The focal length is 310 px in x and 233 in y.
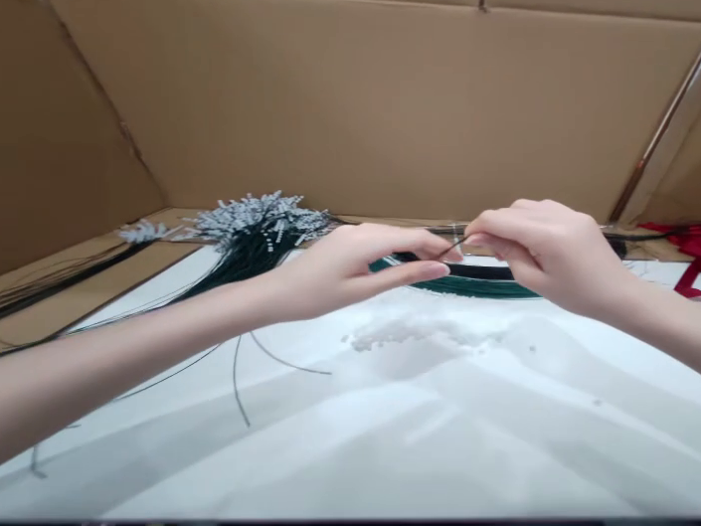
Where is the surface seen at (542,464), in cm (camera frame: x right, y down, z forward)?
(14.3, 20.5, 21.6)

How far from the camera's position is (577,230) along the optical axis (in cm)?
14.3

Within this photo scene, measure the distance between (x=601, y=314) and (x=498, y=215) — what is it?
97mm

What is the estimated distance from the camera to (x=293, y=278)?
196mm

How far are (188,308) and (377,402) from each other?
0.187 meters

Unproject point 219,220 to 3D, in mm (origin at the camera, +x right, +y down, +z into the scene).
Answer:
(-209, -96, 600)

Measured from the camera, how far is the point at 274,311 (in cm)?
19.7

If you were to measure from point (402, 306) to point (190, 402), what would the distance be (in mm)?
228

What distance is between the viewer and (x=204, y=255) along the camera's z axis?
57.9 cm

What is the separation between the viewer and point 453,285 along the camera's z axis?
43.2 centimetres

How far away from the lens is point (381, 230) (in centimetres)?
20.0

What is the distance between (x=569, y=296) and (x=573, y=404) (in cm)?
18.9

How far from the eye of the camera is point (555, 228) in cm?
14.6

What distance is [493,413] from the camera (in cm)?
25.5

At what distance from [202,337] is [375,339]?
0.195 metres

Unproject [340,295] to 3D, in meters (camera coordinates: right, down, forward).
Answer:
(-0.005, 0.025, 0.191)

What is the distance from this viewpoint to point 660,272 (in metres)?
0.404
